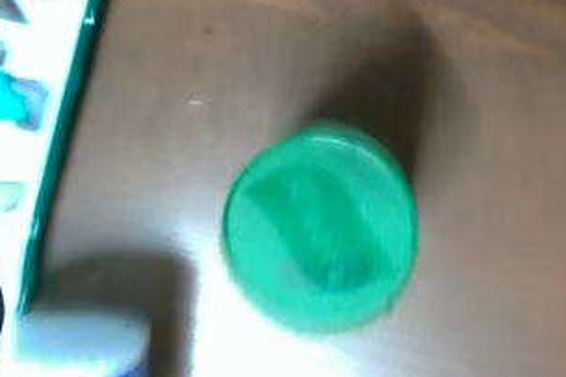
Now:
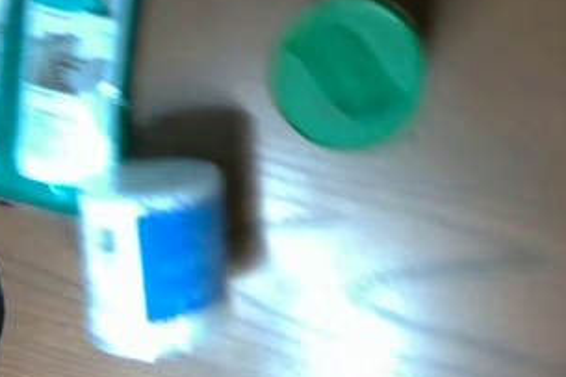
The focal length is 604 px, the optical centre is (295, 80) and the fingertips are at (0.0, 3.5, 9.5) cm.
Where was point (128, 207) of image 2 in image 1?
out of view
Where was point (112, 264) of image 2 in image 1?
out of view
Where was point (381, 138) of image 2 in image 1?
[354, 314]
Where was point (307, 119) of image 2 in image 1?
[262, 283]
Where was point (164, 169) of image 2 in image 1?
[76, 329]
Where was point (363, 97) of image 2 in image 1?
[338, 263]
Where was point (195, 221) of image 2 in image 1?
out of view
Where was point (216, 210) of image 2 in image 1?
out of view
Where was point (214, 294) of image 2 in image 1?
out of view
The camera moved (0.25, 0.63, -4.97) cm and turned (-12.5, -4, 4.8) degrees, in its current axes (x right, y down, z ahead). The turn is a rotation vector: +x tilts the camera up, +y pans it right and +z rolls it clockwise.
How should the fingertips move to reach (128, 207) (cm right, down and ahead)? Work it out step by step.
In image 1: out of view, so can't triangulate
Depth ≈ 29.1 cm
Right of the camera = (x - centre x) * depth / focal length = (128 - 295) * 29.1 / 604 = -8.0 cm
Down from the camera = (y - centre y) * depth / focal length = (207 - 80) * 29.1 / 604 = 6.1 cm
From the fingertips = (right, down, depth) - fingertips = (-8.0, 6.1, 29.1) - (0.0, 3.5, 9.5) = (-8.0, 2.6, 19.6) cm
Would the fingertips close on that exact spot? no
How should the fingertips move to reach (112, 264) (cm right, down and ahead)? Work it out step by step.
In image 1: out of view, so can't triangulate
Depth ≈ 29.7 cm
Right of the camera = (x - centre x) * depth / focal length = (112 - 295) * 29.7 / 604 = -9.0 cm
Down from the camera = (y - centre y) * depth / focal length = (264 - 80) * 29.7 / 604 = 9.0 cm
From the fingertips = (right, down, depth) - fingertips = (-9.0, 9.0, 29.7) - (0.0, 3.5, 9.5) = (-9.0, 5.5, 20.2) cm
Would the fingertips close on that exact spot? no
